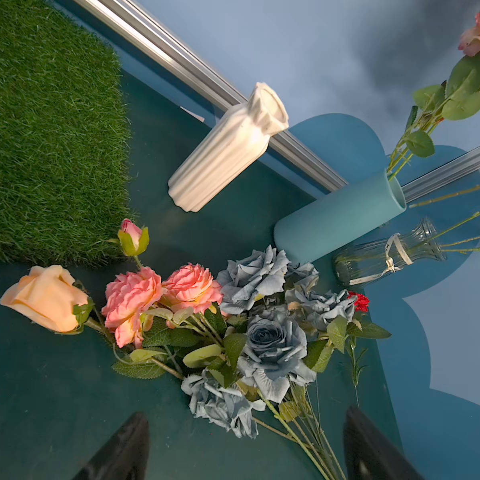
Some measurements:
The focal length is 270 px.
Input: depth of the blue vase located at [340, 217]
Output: around 16.7 inches
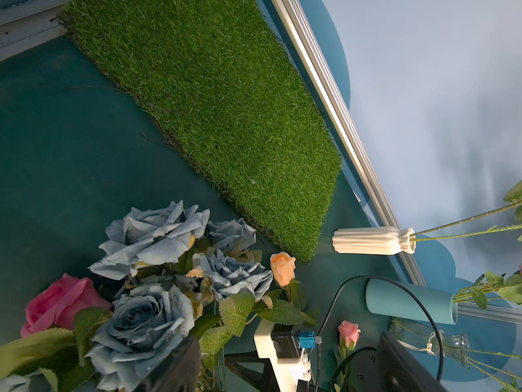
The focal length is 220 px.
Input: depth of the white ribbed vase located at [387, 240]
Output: around 17.8 inches
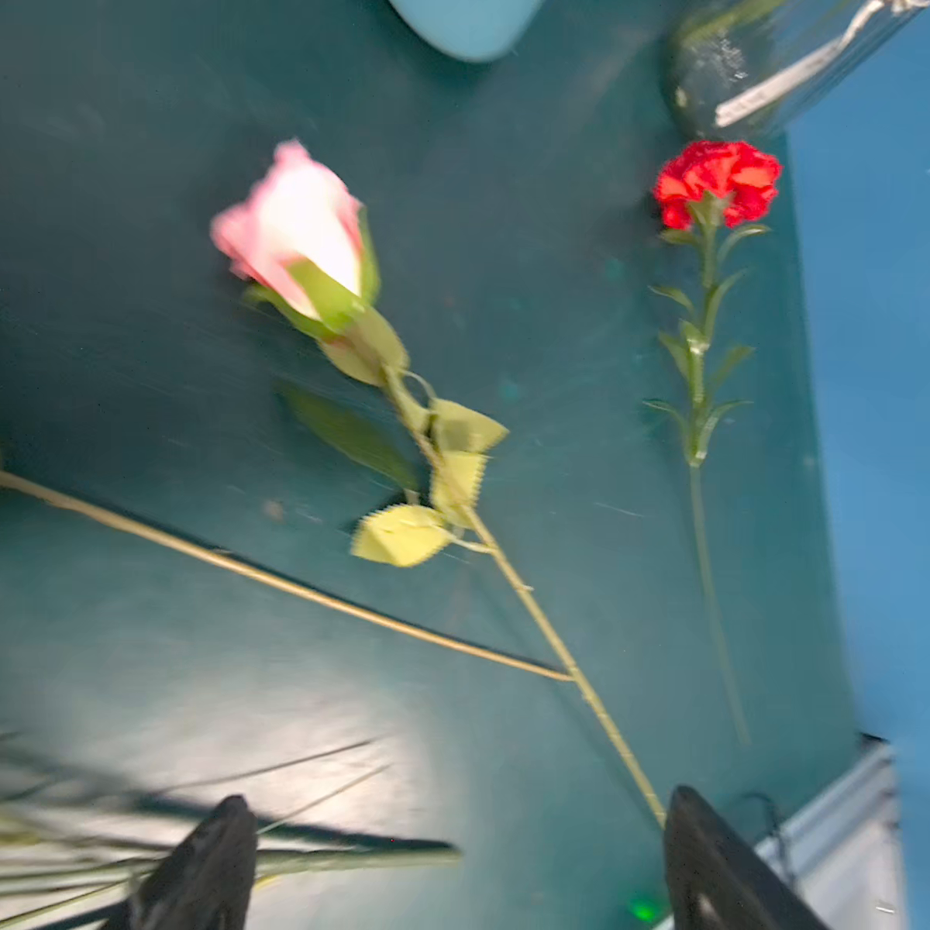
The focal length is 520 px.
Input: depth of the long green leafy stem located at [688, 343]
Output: around 13.1 inches
